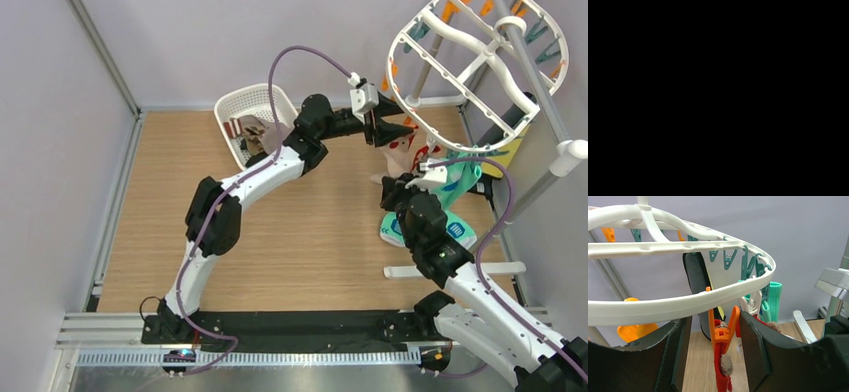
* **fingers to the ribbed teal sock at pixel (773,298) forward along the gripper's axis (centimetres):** 11.2
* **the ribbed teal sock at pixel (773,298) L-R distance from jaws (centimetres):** 11.2 right
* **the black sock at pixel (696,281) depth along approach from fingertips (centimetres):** 24.2
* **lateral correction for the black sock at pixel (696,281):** left
